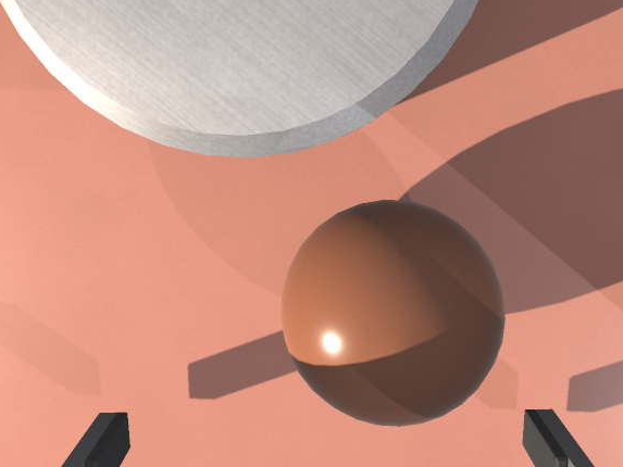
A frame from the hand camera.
Question: In the image from the wrist camera, what shift lines the gripper up on the ball at (393, 313)?
1: right 10 millimetres / down 42 millimetres
2: right 10 millimetres / up 42 millimetres
Answer: 2: right 10 millimetres / up 42 millimetres

Question: What lateral and vertical jog brings the TCP onto the line toward the spot at pixel (567, 269)?
1: right 56 millimetres / down 36 millimetres
2: right 56 millimetres / up 36 millimetres
3: left 56 millimetres / down 36 millimetres
4: left 56 millimetres / up 36 millimetres
Answer: 2: right 56 millimetres / up 36 millimetres

Question: How far away is the spot at pixel (110, 153) from the hand's fingertips?
1: 50 millimetres
2: 130 millimetres
3: 31 millimetres
4: 81 millimetres
Answer: 4: 81 millimetres

Question: Estimate the sideways and vertical offset of the spot at pixel (301, 391) from the gripper's line of sight. Roughly is fine.
Answer: left 6 millimetres / up 5 millimetres

Question: How far is the ball at (393, 313) from where the picture was taken?
1: 21 millimetres
2: 42 millimetres
3: 87 millimetres
Answer: 3: 87 millimetres

